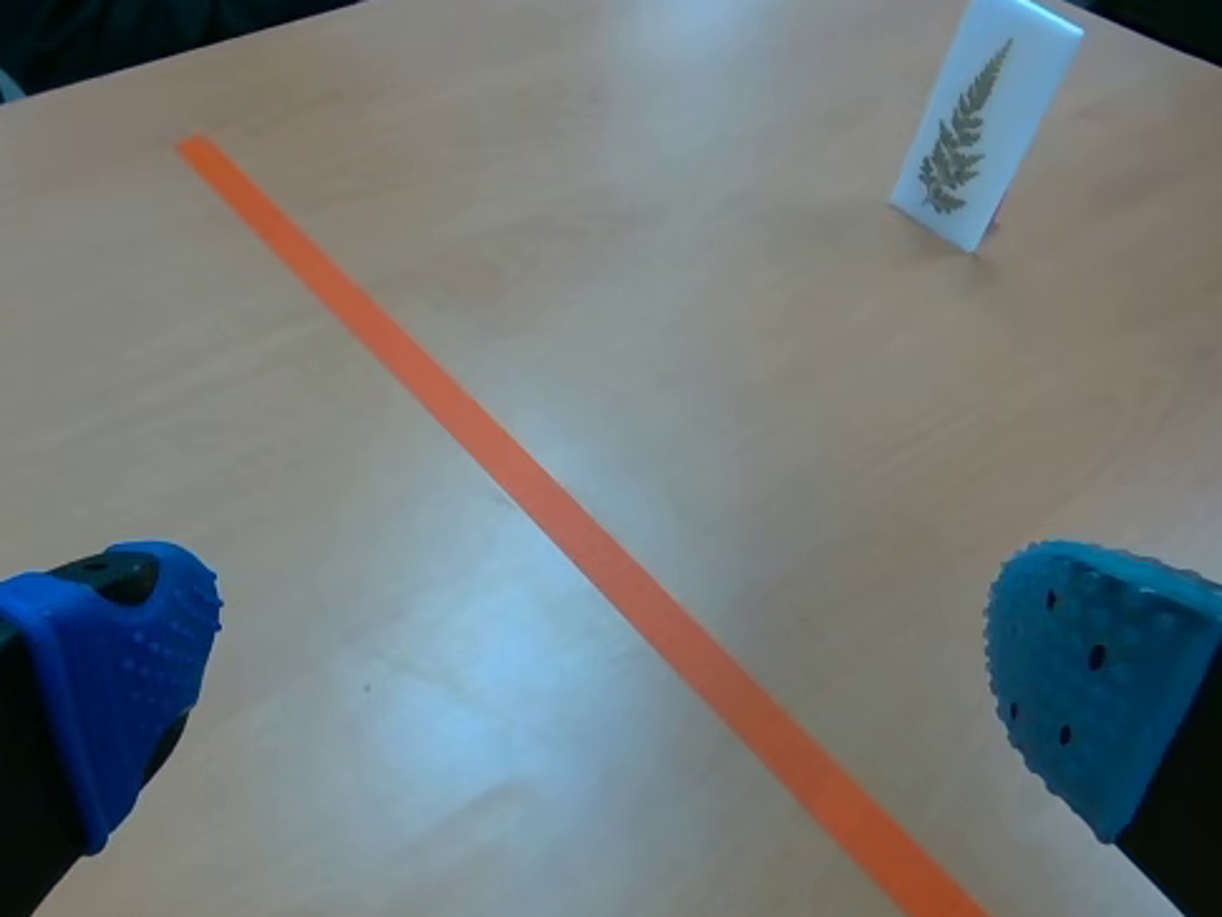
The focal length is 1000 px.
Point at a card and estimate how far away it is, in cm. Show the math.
Location: (983, 119)
Opposite edges: (931, 90), (1032, 141)
Size in pixels = √((1032 − 931)² + (141 − 90)²) = 113 px
Real size ≈ 5.5 cm
Distance = focal length × real size ÷ size in pixels = 1000 × 5.5 ÷ 113 = 48.7 cm
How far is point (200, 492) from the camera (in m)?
0.39
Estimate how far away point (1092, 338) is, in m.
0.47
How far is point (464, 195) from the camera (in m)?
0.52
